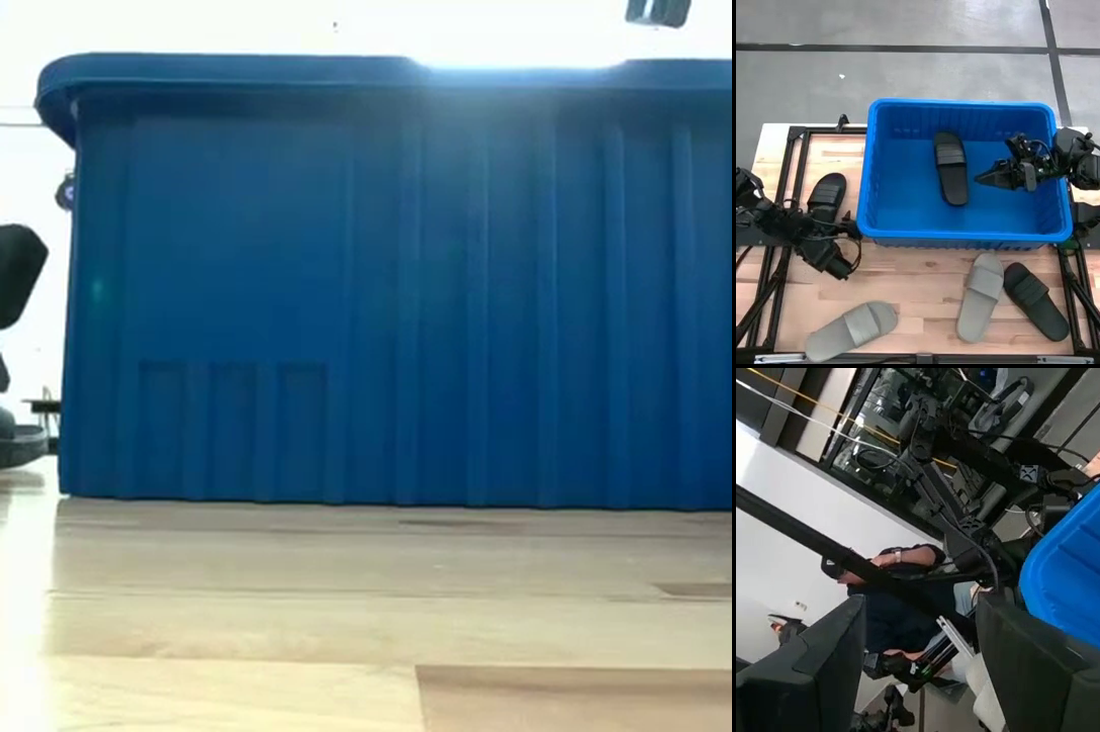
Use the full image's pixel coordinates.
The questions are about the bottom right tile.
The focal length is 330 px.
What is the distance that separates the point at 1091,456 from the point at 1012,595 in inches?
89.58

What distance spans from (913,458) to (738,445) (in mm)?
3572

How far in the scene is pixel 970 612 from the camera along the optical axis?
0.865 metres

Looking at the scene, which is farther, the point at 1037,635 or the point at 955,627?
the point at 955,627

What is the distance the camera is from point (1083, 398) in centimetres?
287.9

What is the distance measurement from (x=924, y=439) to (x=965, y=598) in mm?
509

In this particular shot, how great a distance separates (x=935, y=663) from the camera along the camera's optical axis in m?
0.918

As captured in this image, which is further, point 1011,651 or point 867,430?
point 867,430

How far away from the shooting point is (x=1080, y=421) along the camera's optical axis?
2744 millimetres

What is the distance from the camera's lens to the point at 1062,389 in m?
0.878

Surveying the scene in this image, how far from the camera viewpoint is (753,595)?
10.089 feet

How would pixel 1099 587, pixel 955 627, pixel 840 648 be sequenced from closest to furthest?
pixel 840 648, pixel 1099 587, pixel 955 627

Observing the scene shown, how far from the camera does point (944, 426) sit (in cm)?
57.1

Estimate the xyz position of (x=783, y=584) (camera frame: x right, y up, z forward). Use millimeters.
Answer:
(-1341, -346, 3169)

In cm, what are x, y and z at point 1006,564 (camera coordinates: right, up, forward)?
(13.1, -2.2, 50.2)

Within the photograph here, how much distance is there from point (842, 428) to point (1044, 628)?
3.697 m

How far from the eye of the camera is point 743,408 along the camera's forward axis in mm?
3318

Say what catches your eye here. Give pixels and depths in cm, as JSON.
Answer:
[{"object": "person", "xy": [903, 560], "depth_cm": 170.5}]
